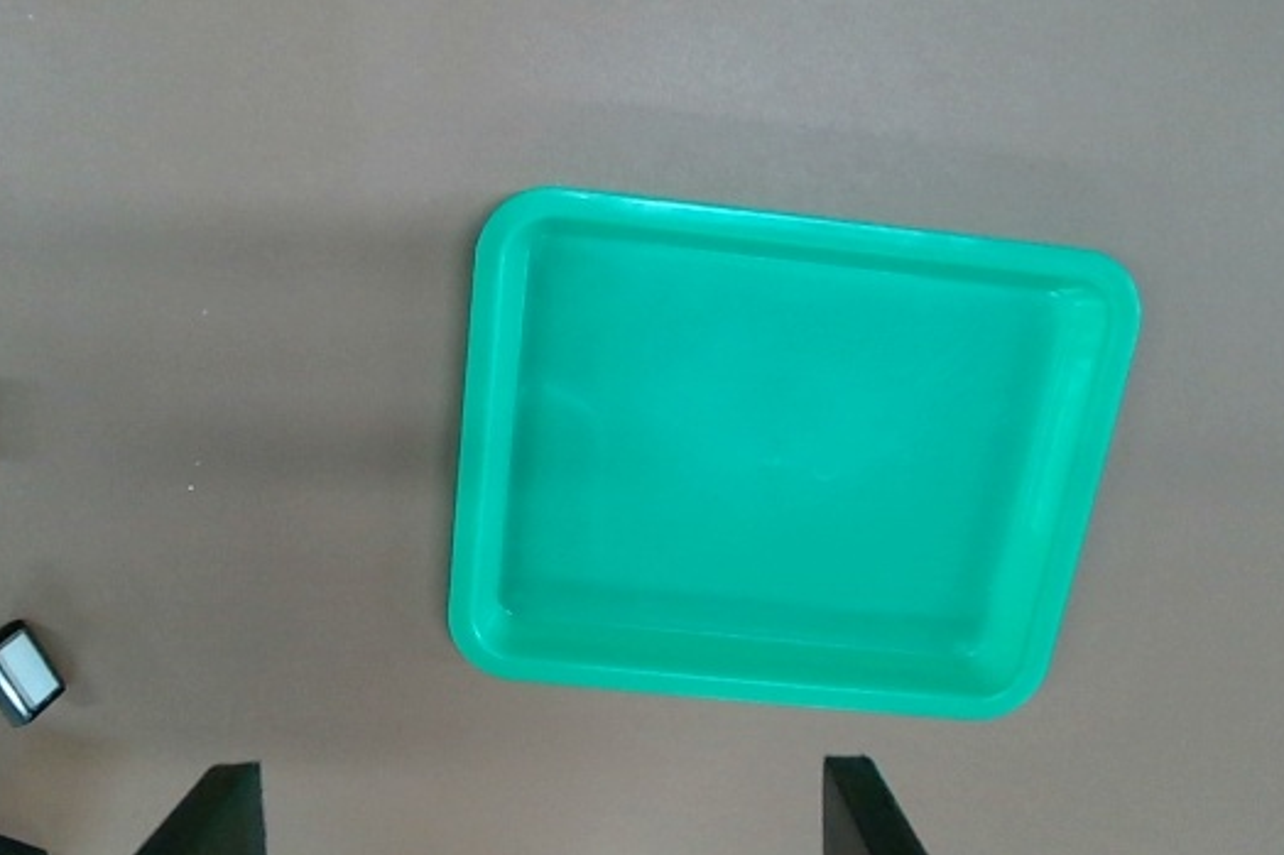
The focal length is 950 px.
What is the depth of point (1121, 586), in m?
0.541
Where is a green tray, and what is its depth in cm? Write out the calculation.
Location: (782, 456)
Endpoints: (463, 426), (1094, 491)
Apparent span = √((1094 − 463)² + (491 − 426)²) = 634 px
Actual span ≈ 33.5 cm
Distance = focal length × actual span / apparent span = 950 × 33.5 / 634 = 50.2 cm
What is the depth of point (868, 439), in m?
0.514
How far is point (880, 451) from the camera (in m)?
0.516
